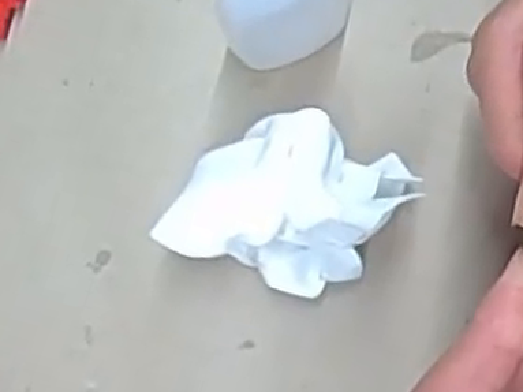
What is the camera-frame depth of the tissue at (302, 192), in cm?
26.5
